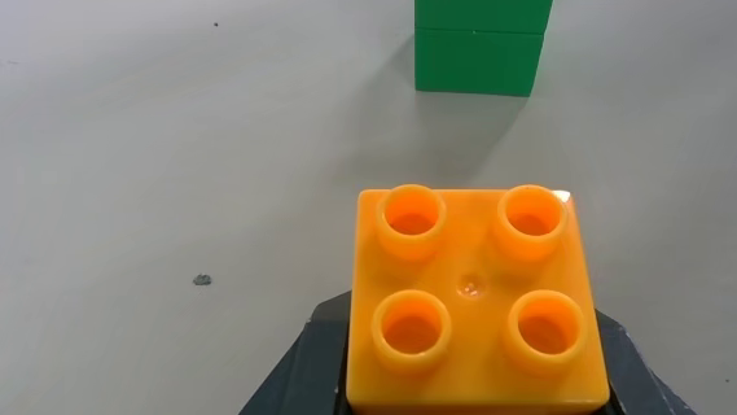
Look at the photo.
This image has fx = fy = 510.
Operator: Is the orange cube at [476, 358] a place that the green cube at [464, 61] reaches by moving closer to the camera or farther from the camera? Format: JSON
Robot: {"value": "closer"}
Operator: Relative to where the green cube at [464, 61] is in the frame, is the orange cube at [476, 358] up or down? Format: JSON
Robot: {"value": "down"}
